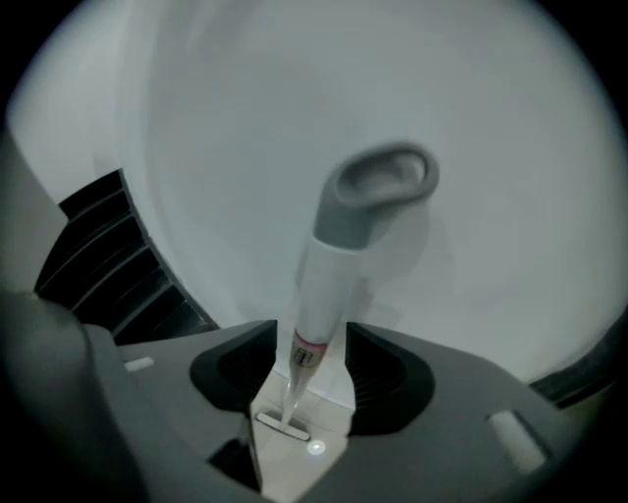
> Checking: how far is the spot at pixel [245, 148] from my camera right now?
Roughly 8.1 cm.
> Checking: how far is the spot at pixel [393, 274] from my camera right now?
Roughly 7.6 cm.
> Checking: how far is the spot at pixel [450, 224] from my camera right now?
Roughly 5.4 cm.
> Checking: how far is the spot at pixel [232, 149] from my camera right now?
Roughly 8.5 cm.
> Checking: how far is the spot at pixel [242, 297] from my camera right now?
Roughly 17.6 cm.
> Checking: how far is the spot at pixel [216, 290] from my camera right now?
Roughly 20.9 cm.
